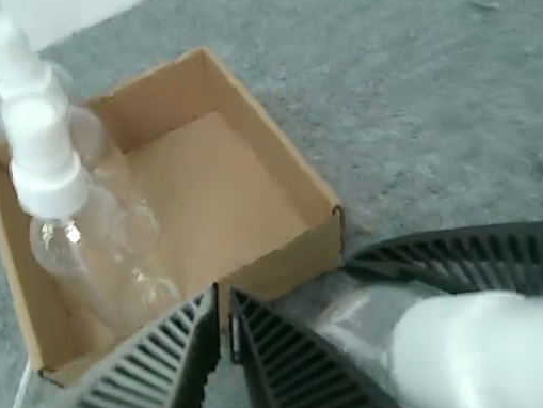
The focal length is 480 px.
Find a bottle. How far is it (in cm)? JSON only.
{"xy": [82, 239], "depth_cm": 18.9}
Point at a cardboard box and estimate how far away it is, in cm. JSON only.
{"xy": [251, 218], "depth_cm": 27.1}
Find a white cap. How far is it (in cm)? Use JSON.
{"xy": [49, 175], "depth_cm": 16.2}
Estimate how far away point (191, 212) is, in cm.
28.0
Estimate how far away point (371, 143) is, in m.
0.28
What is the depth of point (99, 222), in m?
0.19
